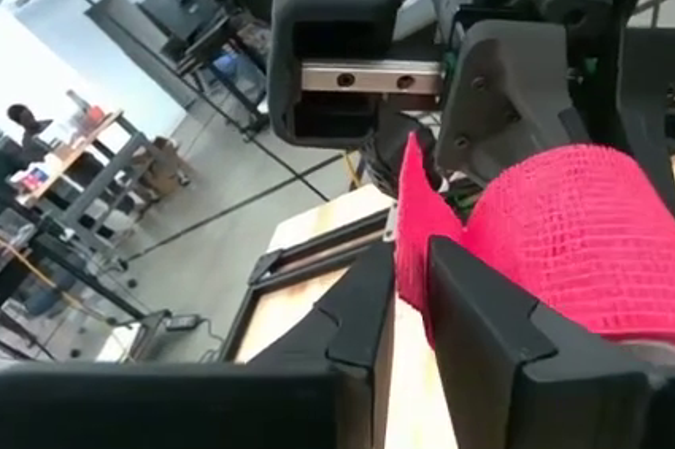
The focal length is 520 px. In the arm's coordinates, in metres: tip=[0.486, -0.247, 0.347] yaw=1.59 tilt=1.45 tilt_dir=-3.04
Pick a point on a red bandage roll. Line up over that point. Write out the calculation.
Red bandage roll: at (572, 229)
Spot straight below the gripper: below the picture
Offset right in the picture ~ 0.033 m
Offset up in the picture ~ 0.003 m
Picture right, in the arm's axes = (cos(yaw), sin(yaw)) = (cos(1.59), sin(1.59)) = (-0.019, 1.000)
Picture up, in the arm's axes = (-sin(yaw), cos(yaw)) = (-1.000, -0.019)
Move = offset right * picture right + offset up * picture up = 0.033 * (-0.019, 1.000) + 0.003 * (-1.000, -0.019) = (-0.004, 0.033) m
Target = tip + move = (0.486, -0.247) + (-0.004, 0.033) = (0.482, -0.214) m
Length of the move = sqrt((-0.004)**2 + 0.033**2) = 0.033 m
Lined up already (within 0.02 m)? 0.033 >= 0.02, so no
